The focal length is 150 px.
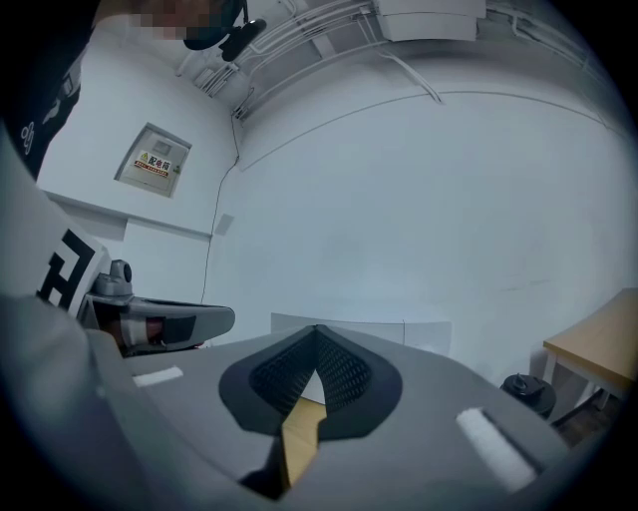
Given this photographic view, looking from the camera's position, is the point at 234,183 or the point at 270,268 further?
the point at 234,183

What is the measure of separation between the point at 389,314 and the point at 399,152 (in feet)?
2.484

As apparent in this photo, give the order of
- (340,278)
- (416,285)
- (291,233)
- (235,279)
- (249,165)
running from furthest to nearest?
(249,165) → (235,279) → (291,233) → (340,278) → (416,285)

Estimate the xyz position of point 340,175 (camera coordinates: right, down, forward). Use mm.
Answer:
(122, -415, 746)

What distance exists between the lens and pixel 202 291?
1.019 meters

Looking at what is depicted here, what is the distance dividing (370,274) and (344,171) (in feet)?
1.803

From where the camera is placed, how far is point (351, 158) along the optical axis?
0.729m

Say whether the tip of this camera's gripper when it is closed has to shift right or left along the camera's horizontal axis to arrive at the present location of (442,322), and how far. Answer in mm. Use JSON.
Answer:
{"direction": "right", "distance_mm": 239}

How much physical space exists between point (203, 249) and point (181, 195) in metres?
0.477

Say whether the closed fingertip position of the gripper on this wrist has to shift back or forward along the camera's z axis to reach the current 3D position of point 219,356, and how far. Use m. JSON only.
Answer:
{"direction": "back", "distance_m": 0.047}

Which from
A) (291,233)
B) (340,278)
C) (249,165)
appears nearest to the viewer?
(340,278)

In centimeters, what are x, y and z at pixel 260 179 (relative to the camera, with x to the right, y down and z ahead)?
(-44.8, -58.2, 107.6)

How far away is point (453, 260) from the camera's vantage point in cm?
45.9

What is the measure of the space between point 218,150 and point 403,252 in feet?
5.954

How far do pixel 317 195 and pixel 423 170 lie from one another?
1.773 ft

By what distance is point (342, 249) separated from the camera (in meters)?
0.680

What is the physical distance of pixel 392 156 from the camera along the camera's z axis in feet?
2.050

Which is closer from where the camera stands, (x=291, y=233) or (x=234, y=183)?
(x=291, y=233)

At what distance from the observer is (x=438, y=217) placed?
50.5 cm

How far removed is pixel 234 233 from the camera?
3.664 ft

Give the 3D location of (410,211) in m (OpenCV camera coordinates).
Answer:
(0.389, -0.176, 0.562)

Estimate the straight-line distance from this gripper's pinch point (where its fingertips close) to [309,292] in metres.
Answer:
0.628

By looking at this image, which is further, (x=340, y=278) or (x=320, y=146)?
(x=320, y=146)

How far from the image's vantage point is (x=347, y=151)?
749 mm

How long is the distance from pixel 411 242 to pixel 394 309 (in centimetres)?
27.9

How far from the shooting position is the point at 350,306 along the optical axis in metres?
0.618

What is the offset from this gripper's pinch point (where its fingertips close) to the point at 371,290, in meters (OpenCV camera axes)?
(0.229, 0.104, 0.485)
